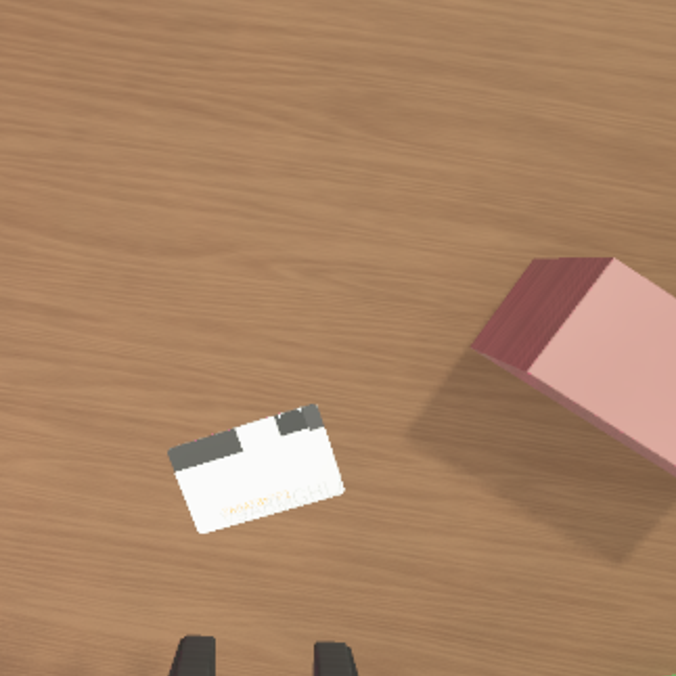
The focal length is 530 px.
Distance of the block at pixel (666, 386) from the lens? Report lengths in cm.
23.4 centimetres
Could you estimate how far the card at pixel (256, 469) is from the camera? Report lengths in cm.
28.2 centimetres
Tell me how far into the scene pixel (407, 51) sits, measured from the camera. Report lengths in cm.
26.5 centimetres
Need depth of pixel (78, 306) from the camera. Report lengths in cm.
25.8 centimetres
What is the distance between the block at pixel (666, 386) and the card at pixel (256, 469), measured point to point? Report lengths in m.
0.185 metres
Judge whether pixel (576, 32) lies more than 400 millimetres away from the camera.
nope
